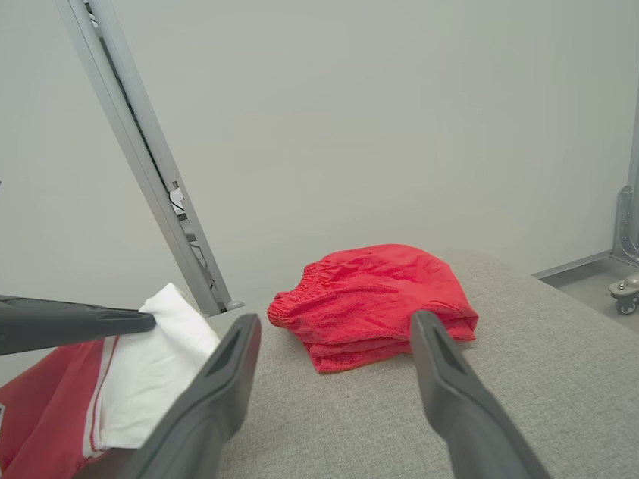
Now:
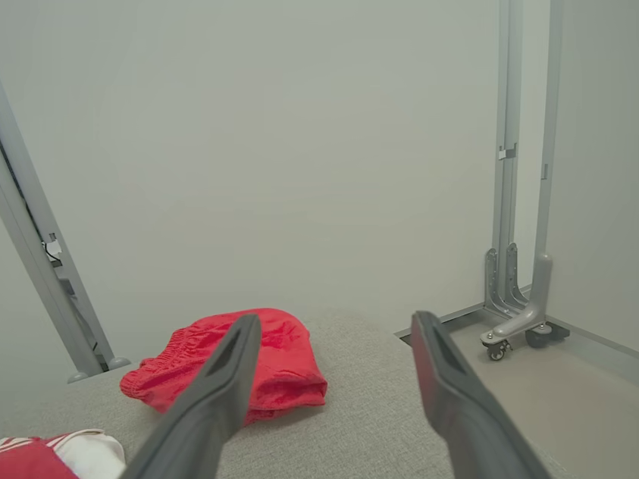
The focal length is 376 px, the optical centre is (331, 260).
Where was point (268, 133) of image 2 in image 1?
[375, 64]
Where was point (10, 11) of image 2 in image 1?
out of view
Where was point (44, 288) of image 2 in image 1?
[171, 233]
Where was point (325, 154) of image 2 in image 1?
[436, 84]
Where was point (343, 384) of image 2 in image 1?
[488, 321]
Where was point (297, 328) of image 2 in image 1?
[434, 262]
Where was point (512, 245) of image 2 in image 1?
out of view
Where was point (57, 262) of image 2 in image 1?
[180, 212]
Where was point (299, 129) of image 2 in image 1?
[407, 57]
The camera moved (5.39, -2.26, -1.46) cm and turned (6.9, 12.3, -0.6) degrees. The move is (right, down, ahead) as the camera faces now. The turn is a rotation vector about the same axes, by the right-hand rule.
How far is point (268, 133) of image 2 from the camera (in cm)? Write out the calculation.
Match in image 1: (375, 64)
Lens distortion: small
Without the rotation = (375, 64) rotated by (-6.9, -12.3, 0.6) degrees = (295, 119)
Parallax in x = 295 - 268 = 27 px
Pixels from centre = 295 - 331 = -36 px
Depth = (focal length * move right - pixels from centre * move ahead) / parallax = (376 * 5.39 - (-36) * (-1.46)) / 27 = (2026.64 - 52.56) / 27 = 1974.08 / 27 = 73.1 cm
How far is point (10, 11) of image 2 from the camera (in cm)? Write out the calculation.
Match in image 1: out of view, so can't triangulate
Depth by eye: about 52.9 cm
